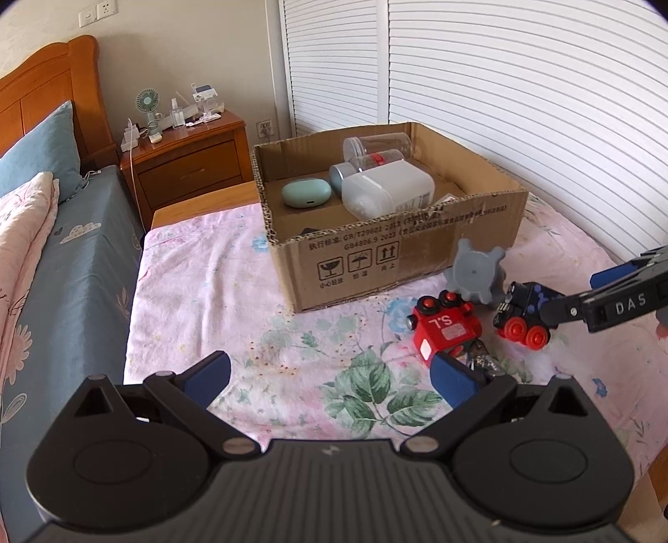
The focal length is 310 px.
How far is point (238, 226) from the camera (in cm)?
36.9
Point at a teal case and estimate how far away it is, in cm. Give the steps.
Location: (304, 193)
Edges: (282, 196), (331, 189)
Apparent span = sqrt((331 - 282)^2 + (196 - 189)^2) = 49 px
Real span: about 5.8 cm
Distance = focal length * real span / apparent span = 310 * 5.8 / 49 = 36.7 cm
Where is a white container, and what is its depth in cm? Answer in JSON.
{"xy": [374, 193], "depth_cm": 29.2}
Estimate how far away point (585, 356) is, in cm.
20.3
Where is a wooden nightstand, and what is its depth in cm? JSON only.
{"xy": [196, 161], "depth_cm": 97.9}
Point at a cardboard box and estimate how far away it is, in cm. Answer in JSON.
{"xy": [353, 259], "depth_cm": 24.0}
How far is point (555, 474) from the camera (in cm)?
4.0
